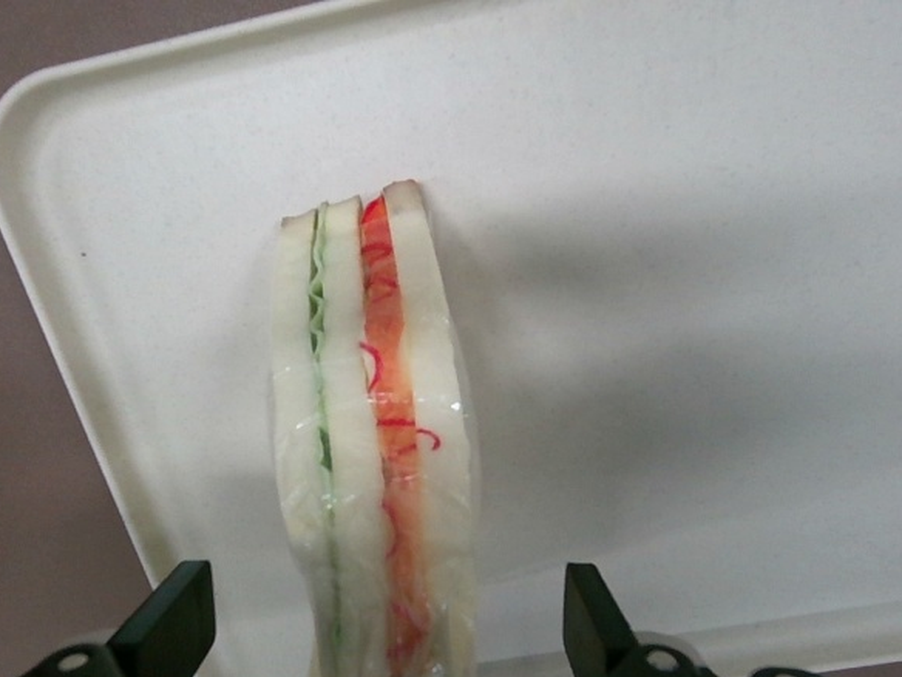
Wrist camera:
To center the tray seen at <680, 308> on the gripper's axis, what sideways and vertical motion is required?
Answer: The alignment correction needed for the tray seen at <680, 308> in gripper coordinates is 95mm to the right and 69mm up.
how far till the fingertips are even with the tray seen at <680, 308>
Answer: Something like 52mm.
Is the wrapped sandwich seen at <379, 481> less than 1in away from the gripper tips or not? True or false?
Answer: false
